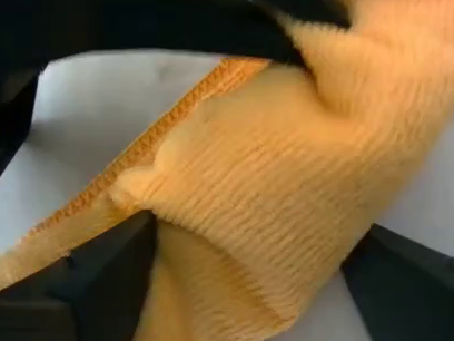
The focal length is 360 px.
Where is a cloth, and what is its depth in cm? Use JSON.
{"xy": [266, 171], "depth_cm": 8.1}
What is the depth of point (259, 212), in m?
0.08
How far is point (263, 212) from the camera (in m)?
0.08
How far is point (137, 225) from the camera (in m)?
0.09
